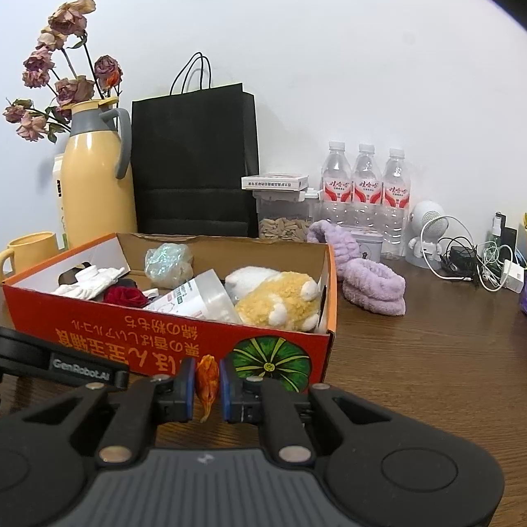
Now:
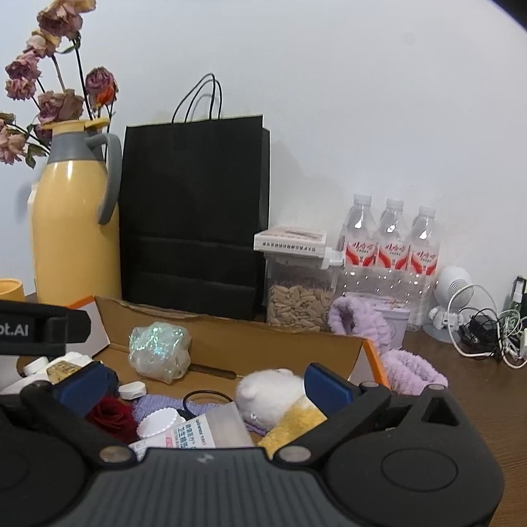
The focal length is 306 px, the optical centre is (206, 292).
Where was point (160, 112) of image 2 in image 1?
[159, 87]
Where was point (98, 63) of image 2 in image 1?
[101, 50]
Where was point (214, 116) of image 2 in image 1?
[205, 87]
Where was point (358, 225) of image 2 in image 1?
[335, 168]
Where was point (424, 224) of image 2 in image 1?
[395, 164]
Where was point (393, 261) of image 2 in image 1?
[368, 196]
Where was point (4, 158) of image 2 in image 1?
[29, 137]
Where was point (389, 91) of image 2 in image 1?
[356, 53]
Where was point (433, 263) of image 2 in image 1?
[405, 197]
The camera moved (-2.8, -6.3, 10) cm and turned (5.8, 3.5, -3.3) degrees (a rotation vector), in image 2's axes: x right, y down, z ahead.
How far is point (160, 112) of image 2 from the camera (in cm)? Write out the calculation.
Same point in image 1: (159, 87)
Lens distortion: too large to triangulate
Estimated depth ≈ 55.6 cm
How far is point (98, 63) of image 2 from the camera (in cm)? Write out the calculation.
Same point in image 1: (101, 50)
Lens distortion: too large to triangulate
Estimated depth ≈ 55.9 cm
